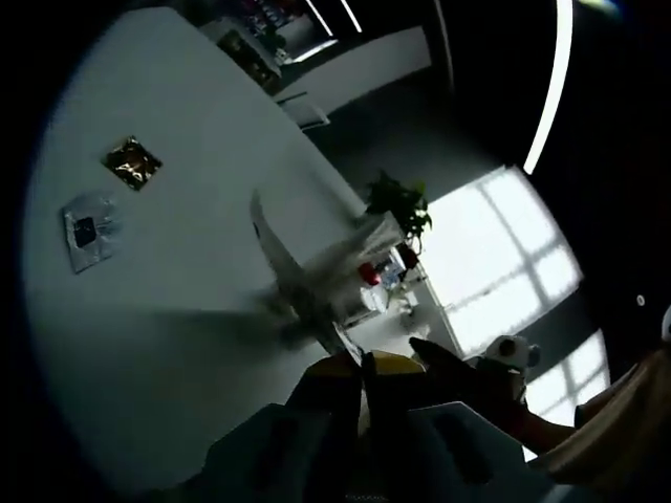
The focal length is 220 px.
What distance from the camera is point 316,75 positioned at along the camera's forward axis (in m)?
1.857

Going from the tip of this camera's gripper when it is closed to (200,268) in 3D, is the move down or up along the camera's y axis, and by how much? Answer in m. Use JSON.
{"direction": "up", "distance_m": 0.038}

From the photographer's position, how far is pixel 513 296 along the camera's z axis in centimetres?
189.8

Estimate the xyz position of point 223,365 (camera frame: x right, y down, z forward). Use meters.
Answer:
(-0.122, 0.099, 0.159)

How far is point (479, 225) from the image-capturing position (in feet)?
7.053

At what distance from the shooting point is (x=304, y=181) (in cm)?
65.0

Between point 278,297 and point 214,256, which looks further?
point 278,297

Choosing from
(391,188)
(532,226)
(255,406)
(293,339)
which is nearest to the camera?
(255,406)

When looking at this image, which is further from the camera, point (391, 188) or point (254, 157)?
point (391, 188)

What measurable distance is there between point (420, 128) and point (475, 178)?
39.74 inches

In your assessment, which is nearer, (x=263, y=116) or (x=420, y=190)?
(x=263, y=116)

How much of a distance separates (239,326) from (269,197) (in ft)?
0.915

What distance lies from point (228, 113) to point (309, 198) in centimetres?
33.9

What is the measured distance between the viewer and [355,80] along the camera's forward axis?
2.059 m

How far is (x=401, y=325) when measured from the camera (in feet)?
2.810

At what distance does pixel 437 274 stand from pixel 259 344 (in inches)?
87.62

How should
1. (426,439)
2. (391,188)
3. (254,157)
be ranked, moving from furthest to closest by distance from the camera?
(391,188)
(254,157)
(426,439)

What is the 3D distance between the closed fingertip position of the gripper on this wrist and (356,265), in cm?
14.0

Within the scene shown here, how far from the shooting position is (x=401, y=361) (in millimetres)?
93

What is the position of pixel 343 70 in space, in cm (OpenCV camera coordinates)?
(-16.5, -214.6, 188.7)

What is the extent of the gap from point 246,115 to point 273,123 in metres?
0.200

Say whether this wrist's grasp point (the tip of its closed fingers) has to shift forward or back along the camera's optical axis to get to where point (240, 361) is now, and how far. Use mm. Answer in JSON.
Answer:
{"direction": "forward", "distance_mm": 55}

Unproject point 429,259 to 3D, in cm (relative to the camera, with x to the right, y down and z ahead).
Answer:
(76.0, 2.4, 228.0)

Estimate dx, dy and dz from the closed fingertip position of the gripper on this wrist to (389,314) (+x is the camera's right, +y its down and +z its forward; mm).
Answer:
(118, 158, 656)

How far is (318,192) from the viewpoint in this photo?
0.730 m

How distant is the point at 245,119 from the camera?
44.2 centimetres

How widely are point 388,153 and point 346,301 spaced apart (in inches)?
108.75
